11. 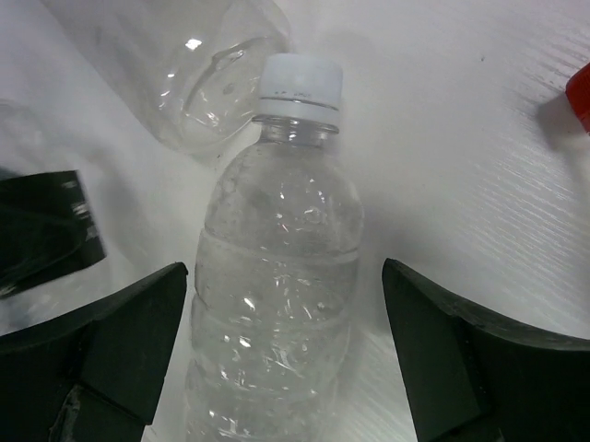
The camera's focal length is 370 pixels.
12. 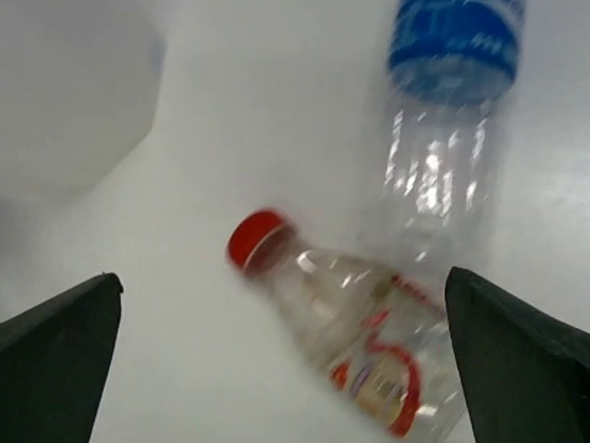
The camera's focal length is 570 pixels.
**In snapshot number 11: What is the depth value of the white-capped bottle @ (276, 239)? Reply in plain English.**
Relative to the camera, the white-capped bottle @ (276, 239) sits at a depth of 146 millimetres.

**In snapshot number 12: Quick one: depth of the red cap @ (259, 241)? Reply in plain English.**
Seen from the camera, the red cap @ (259, 241) lies at a depth of 306 millimetres.

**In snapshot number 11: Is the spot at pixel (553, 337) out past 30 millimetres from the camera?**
Yes

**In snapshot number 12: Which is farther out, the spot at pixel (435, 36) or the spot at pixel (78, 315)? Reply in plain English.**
Comparing the spot at pixel (435, 36) with the spot at pixel (78, 315), the object at greater depth is the spot at pixel (435, 36).

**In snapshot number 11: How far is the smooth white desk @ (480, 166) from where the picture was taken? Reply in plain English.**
The z-distance from the camera to the smooth white desk @ (480, 166) is 139 millimetres.

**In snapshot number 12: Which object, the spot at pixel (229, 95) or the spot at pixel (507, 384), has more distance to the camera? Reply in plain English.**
Of the spot at pixel (229, 95) and the spot at pixel (507, 384), the more remote from the camera is the spot at pixel (229, 95).

